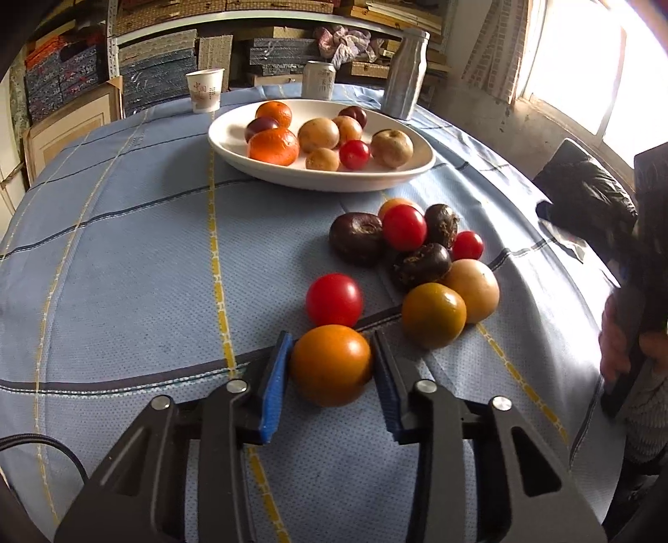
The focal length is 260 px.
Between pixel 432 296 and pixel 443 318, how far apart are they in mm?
12

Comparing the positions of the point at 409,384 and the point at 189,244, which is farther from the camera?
the point at 189,244

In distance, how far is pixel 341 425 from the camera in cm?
10.6

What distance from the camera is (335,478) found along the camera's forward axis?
88 mm

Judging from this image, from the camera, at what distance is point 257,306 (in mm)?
143

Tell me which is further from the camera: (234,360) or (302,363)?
(234,360)

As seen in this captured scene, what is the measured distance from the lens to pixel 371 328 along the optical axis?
14.4 centimetres

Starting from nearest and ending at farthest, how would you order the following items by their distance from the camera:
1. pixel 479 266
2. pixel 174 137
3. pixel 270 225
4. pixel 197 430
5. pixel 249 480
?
pixel 197 430
pixel 249 480
pixel 479 266
pixel 270 225
pixel 174 137

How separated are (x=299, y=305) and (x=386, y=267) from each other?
66 mm

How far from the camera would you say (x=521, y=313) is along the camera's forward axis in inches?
6.21

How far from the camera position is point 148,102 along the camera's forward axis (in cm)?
78.4

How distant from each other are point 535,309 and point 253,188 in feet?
0.86

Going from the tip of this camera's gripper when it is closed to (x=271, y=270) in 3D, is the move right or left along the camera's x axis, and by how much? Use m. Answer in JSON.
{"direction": "left", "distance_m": 0.037}

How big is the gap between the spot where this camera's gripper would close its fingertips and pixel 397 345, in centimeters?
3.9

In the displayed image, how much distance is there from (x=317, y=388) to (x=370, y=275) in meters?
0.09

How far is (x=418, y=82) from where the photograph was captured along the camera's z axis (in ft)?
1.24

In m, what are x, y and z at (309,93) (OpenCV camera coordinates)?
(-0.041, -0.364, 0.421)

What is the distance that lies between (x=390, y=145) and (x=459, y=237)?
0.391 feet

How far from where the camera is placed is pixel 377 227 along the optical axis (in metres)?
0.17

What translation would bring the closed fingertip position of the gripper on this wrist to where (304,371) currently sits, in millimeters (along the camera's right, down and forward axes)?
(-10, 2, -36)

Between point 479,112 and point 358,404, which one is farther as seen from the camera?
point 479,112

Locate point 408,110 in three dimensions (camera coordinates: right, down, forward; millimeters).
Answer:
(160, -335, 429)

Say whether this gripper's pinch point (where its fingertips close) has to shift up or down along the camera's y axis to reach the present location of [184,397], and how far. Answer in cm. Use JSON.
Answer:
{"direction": "down", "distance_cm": 2.6}

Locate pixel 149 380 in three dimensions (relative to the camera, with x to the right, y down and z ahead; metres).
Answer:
(-0.096, 0.056, 0.103)

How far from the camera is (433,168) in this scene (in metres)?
0.30

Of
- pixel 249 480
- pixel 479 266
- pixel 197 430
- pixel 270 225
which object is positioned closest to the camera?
pixel 197 430

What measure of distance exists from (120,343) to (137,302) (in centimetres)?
3.0
